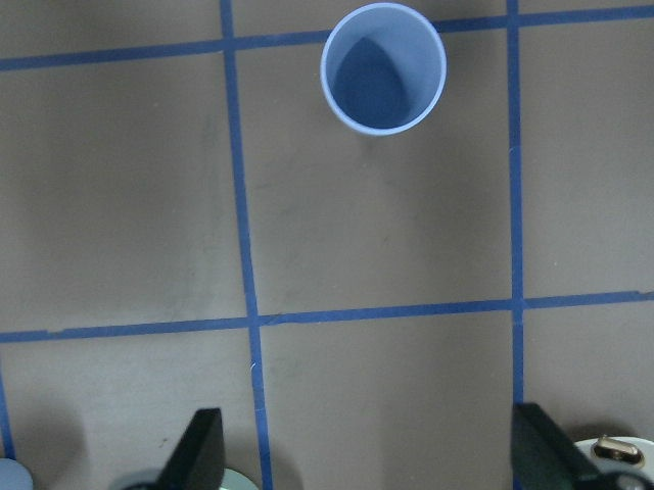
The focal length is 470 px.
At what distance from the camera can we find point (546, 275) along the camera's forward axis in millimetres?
419

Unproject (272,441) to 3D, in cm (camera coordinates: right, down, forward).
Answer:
(-5.3, 18.4, 44.7)

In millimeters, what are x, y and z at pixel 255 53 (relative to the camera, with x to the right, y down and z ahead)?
(-60, -161, 396)

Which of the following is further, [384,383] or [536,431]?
[384,383]

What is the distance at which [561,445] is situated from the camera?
11.8 centimetres

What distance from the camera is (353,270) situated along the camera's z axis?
42.2 centimetres

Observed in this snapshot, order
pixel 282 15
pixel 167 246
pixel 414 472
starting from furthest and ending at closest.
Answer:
pixel 414 472 → pixel 167 246 → pixel 282 15

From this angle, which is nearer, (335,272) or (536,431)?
(536,431)

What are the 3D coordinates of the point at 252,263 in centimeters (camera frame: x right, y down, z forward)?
(-6.7, 1.5, 42.3)

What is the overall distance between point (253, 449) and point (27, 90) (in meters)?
0.38

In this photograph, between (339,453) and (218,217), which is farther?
(339,453)

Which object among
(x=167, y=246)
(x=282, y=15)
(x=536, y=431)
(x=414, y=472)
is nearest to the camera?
(x=536, y=431)

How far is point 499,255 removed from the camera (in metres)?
0.42

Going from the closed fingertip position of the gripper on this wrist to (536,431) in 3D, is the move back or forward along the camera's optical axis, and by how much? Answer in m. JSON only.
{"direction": "back", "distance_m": 0.033}

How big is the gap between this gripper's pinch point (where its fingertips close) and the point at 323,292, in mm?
266

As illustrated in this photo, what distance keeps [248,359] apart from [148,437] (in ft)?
0.41

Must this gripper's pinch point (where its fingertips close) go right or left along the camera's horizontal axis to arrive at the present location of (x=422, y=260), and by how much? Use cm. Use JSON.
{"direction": "right", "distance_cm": 7.1}

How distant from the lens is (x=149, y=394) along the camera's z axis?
44.3cm

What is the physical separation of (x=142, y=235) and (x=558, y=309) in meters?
0.38

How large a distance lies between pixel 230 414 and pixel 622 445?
342 mm

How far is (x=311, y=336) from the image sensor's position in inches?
16.99

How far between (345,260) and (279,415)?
0.524 ft

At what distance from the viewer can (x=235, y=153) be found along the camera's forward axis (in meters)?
0.41

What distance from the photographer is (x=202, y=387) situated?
441 mm

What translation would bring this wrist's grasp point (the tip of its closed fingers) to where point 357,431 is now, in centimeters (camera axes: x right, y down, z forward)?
(1.5, 11.5, 28.4)

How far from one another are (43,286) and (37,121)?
146 millimetres

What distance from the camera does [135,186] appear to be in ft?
1.36
